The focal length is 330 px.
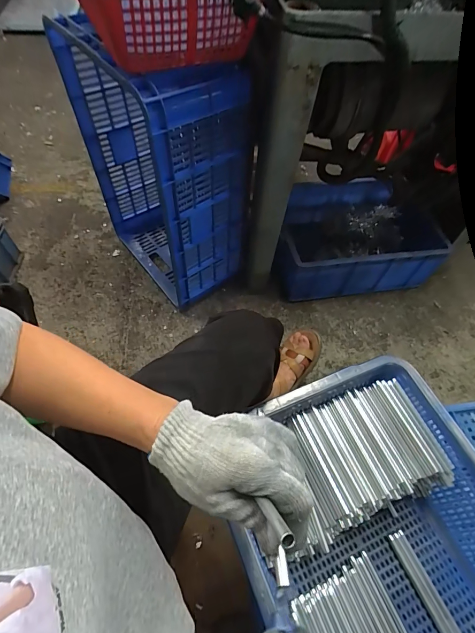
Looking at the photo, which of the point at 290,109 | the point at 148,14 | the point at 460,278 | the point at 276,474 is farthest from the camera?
the point at 460,278

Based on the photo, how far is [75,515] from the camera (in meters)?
0.22

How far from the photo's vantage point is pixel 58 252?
114.7 cm

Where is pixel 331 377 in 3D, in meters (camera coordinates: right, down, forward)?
(0.145, 0.094, 0.515)

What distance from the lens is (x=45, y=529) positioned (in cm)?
19.3

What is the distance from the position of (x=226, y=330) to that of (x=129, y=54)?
466mm

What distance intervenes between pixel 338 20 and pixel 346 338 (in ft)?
2.41

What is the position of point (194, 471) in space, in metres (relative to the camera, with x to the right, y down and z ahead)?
(-0.032, 0.116, 0.249)

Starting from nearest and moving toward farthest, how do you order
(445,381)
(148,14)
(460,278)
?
(148,14), (445,381), (460,278)

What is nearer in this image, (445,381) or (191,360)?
(191,360)

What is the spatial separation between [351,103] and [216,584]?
1028 mm

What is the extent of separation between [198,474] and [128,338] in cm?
78.7

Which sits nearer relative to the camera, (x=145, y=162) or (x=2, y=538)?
(x=2, y=538)

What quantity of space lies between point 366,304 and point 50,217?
3.874 feet

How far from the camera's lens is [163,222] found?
124.8 centimetres

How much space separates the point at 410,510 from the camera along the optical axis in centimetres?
53.7

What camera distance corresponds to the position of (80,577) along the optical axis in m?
0.20

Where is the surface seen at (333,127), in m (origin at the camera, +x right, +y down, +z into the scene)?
(0.219, -0.431, 0.762)

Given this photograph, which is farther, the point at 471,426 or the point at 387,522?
the point at 471,426

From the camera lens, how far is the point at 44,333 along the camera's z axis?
1.021 feet

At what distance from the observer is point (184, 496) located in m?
0.26

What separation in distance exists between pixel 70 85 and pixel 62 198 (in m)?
0.59

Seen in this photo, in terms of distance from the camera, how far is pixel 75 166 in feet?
4.70
